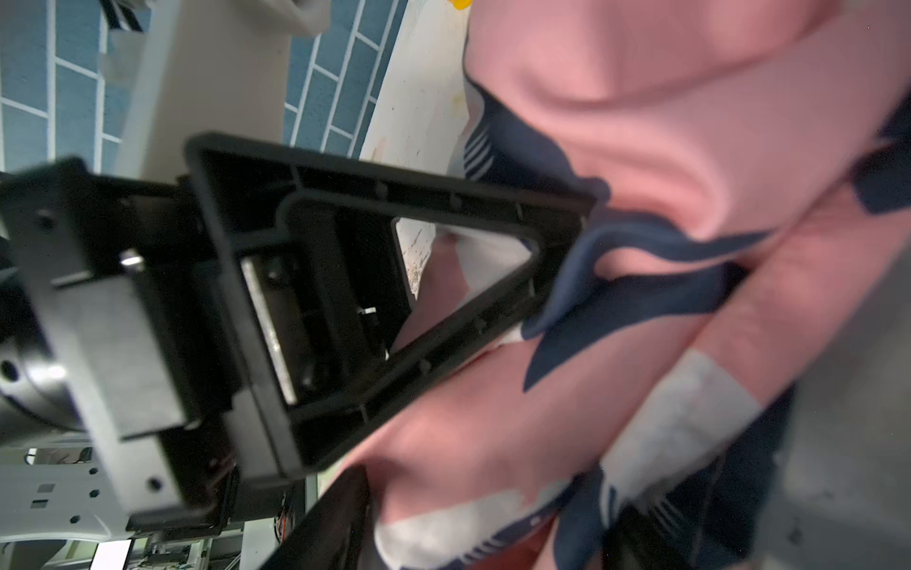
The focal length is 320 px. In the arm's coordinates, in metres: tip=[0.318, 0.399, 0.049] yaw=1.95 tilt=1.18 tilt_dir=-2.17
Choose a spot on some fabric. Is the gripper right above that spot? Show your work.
Fabric: at (703, 111)
Where the gripper would land: (458, 473)
Error right in the picture: about 0.081 m
Error up in the picture: about 0.054 m
Picture right, in the arm's axes = (cos(yaw), sin(yaw)) = (cos(1.95), sin(1.95)) = (-0.370, 0.929)
Picture up, in the arm's axes = (-sin(yaw), cos(yaw)) = (-0.929, -0.370)
Move = error right * picture right + error up * picture up = 0.081 * (-0.370, 0.929) + 0.054 * (-0.929, -0.370) = (-0.080, 0.055) m
Target = tip + move = (0.318, 0.399) + (-0.080, 0.055) = (0.238, 0.454) m
Length of the move = sqrt((-0.080)^2 + 0.055^2) = 0.097 m
Lined up (within 0.02 m)? 0.097 >= 0.02, so no
